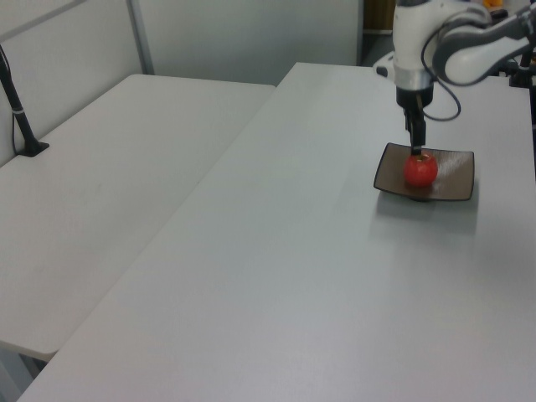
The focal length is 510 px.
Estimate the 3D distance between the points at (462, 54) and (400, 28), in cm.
14.2
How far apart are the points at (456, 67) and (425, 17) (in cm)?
11.8
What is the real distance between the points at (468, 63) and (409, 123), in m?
0.25
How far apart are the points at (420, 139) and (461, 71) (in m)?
0.24
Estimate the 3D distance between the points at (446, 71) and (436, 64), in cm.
2.5
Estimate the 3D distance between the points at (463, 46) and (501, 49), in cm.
6.0
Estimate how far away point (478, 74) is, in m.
0.88
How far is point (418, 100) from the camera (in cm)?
105.2
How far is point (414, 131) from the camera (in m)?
1.07
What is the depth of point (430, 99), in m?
1.06
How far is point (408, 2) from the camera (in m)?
0.93
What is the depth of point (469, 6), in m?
0.93
